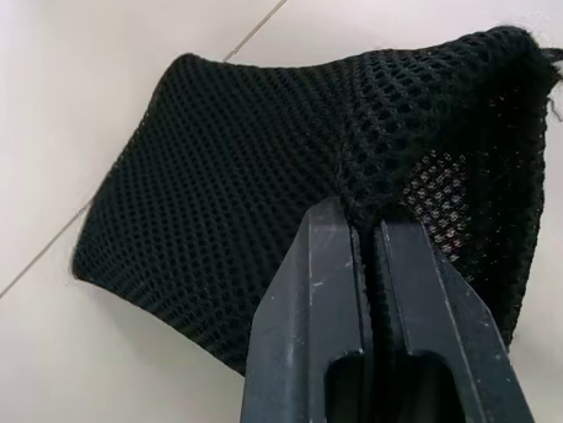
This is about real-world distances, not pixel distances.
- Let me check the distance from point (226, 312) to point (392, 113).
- Around 3.1 in.
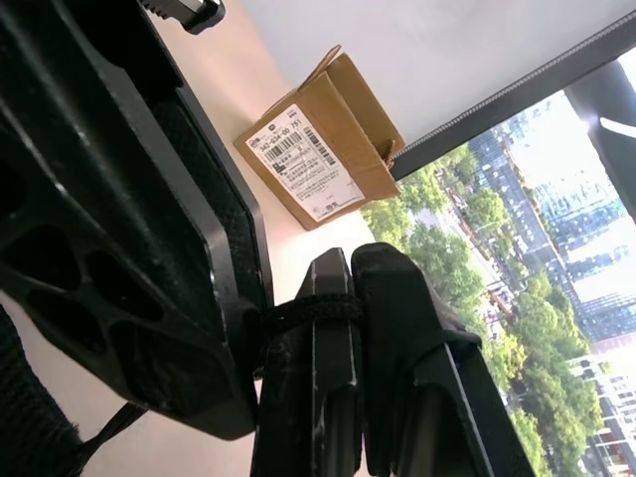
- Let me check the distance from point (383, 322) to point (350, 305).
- Around 0.2 in.
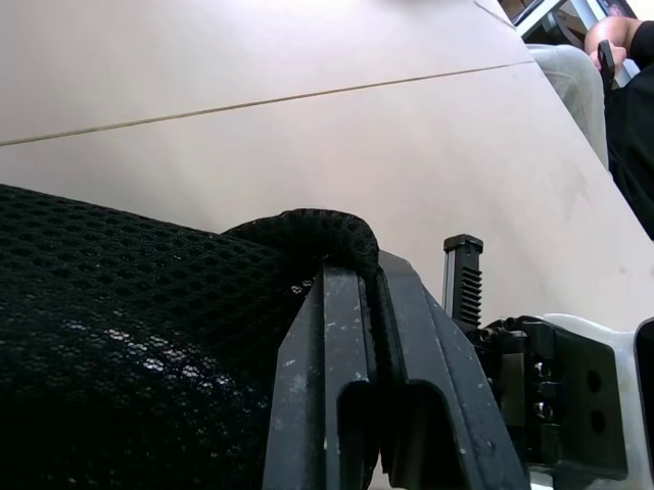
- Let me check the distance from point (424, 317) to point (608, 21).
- Around 52.5 in.
